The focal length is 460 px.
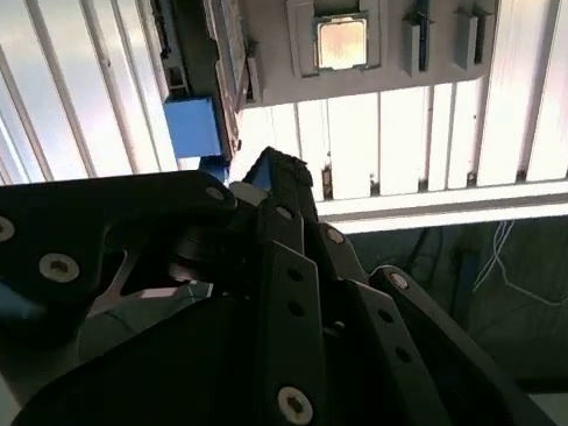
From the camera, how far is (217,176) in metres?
0.20

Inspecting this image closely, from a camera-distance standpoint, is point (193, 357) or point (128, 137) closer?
point (193, 357)

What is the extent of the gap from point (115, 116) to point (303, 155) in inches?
6.07

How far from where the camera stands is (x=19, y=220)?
7.5 centimetres

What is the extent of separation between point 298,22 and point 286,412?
0.948 ft

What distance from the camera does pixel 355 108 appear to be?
35.9cm

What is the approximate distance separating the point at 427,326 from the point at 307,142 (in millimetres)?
275

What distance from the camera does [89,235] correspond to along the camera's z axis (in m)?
0.08

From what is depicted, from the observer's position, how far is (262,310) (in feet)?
0.27

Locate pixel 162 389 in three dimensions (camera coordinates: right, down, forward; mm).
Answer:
(-18, 26, 67)

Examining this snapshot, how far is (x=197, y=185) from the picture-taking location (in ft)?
0.37

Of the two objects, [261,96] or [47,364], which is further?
[261,96]

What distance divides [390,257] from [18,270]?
1.48 meters

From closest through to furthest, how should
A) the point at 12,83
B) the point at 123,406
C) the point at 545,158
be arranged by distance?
the point at 123,406
the point at 12,83
the point at 545,158

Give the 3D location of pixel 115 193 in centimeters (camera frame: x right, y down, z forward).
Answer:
(-3.5, -0.4, 9.5)

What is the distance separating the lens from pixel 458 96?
0.35 meters

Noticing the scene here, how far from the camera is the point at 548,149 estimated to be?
38.1cm

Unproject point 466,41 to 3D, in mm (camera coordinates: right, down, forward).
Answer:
(119, -113, 308)

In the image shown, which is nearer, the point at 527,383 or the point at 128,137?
the point at 128,137

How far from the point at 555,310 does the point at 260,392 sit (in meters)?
1.80

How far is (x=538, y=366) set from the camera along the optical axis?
1.75 meters

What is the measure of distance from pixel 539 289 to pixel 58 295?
1.73 m

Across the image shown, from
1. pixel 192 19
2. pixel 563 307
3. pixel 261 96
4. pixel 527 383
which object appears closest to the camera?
pixel 192 19
